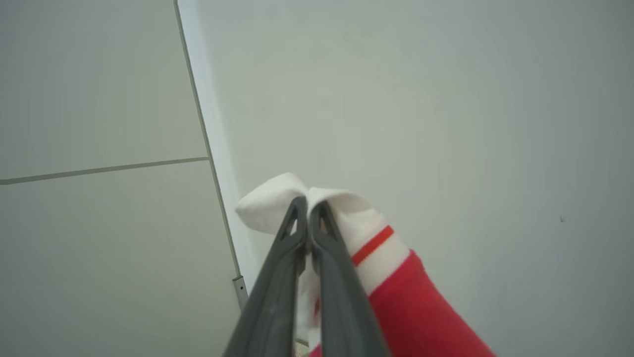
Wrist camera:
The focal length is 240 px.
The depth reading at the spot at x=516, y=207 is 32.2 cm.
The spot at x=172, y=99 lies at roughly 53.6 cm from the camera.
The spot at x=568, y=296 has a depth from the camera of 29.9 cm.
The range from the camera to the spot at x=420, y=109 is 36.4 cm.
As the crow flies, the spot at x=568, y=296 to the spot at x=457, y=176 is 20.8 cm.
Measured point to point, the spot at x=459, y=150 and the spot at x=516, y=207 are 10.7 cm apart.
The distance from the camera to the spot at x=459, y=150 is 34.5 cm.
